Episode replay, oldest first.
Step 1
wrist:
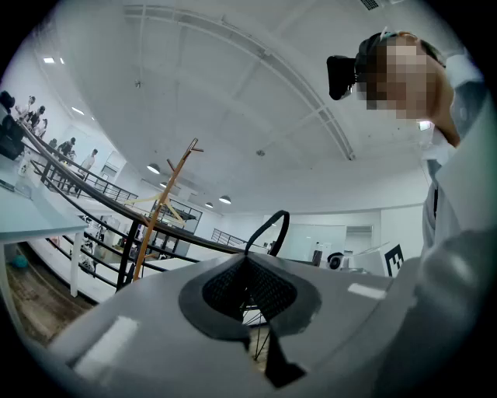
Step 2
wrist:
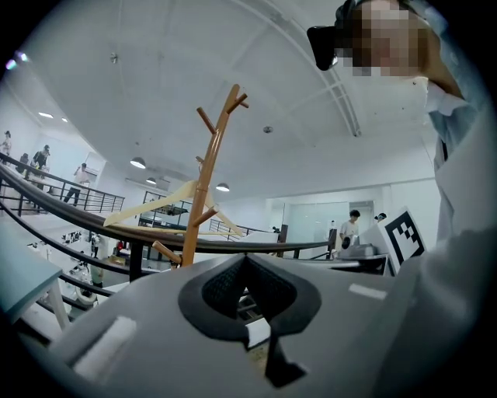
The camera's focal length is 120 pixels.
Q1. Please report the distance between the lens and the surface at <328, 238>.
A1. 222 centimetres.

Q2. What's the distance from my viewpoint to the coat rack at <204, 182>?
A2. 30 centimetres.

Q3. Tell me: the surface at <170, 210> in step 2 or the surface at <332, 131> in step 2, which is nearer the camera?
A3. The surface at <332, 131> in step 2.

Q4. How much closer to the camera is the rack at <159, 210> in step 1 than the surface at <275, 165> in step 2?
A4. 327 centimetres.

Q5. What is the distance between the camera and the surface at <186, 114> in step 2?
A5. 256 centimetres.

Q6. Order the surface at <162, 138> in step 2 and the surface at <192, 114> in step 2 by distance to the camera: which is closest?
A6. The surface at <192, 114> in step 2.

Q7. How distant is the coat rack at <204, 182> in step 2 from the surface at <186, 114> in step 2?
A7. 347 centimetres.

